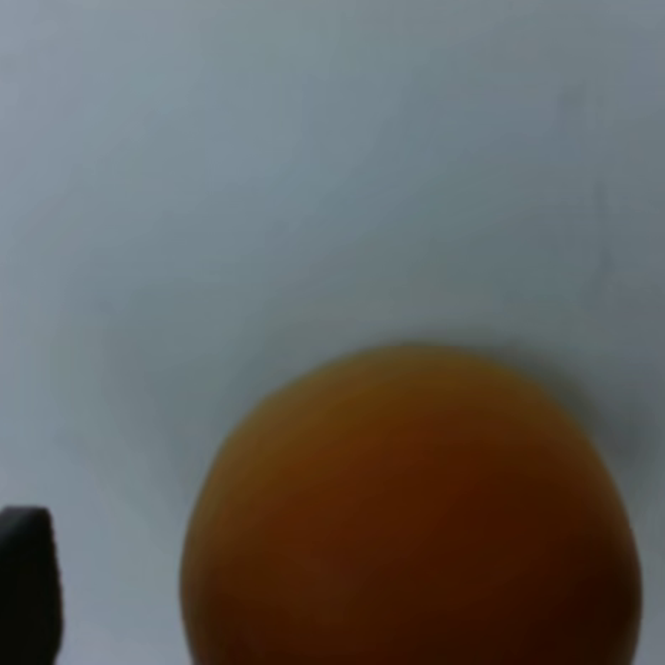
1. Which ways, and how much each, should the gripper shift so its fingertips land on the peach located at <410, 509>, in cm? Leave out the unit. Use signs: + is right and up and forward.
[0.5, 0.2, 0.5]
